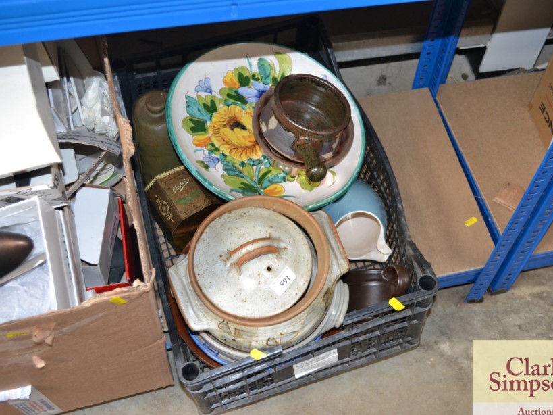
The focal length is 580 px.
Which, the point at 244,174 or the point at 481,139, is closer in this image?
the point at 244,174

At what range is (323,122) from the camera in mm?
1100

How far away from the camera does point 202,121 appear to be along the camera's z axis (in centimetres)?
117

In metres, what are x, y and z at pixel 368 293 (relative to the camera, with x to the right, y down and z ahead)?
(0.18, 0.16, 1.10)

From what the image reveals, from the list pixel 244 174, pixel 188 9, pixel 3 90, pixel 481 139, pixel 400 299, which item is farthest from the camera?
pixel 481 139

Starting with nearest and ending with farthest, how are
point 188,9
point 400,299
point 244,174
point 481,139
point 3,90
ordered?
point 188,9 → point 3,90 → point 400,299 → point 244,174 → point 481,139

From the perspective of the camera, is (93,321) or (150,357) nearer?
(93,321)

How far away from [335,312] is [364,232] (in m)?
0.23

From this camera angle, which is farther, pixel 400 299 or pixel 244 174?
pixel 244 174

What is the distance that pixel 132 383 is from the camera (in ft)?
3.81

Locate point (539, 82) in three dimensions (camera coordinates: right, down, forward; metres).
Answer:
(0.67, -0.32, 1.45)

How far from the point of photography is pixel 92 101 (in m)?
1.12

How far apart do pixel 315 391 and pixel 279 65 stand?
2.40 ft

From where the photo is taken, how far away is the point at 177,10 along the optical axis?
2.23 ft

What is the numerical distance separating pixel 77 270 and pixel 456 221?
2.70ft

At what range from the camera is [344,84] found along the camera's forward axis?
120 centimetres

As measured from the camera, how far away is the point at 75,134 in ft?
3.36

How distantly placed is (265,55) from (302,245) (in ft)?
1.47

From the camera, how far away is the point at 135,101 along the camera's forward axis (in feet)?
3.89

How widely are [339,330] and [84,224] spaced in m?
0.52

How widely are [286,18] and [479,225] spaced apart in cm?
67

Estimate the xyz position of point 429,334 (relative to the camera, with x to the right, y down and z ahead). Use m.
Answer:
(0.37, 0.31, 1.40)

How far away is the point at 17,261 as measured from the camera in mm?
922
